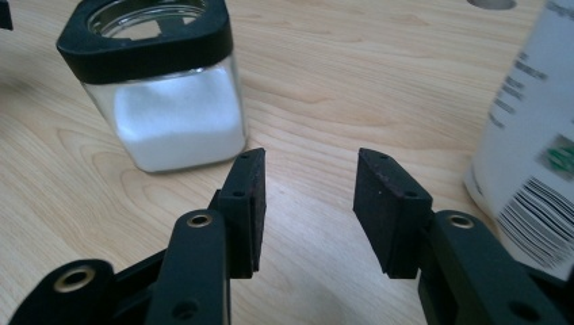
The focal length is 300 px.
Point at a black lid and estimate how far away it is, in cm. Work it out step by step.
Pixel: (106, 60)
Edges: (58, 41), (232, 41)
Span in the image = 232 - 58 = 174 px
Physical span ≈ 7.1 cm
Depth = focal length * physical span / span in the image = 300 * 7.1 / 174 = 12.2 cm
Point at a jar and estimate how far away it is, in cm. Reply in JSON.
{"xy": [146, 49], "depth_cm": 11.8}
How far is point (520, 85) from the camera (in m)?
0.11
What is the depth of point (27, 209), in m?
0.17
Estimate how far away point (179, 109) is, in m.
0.15
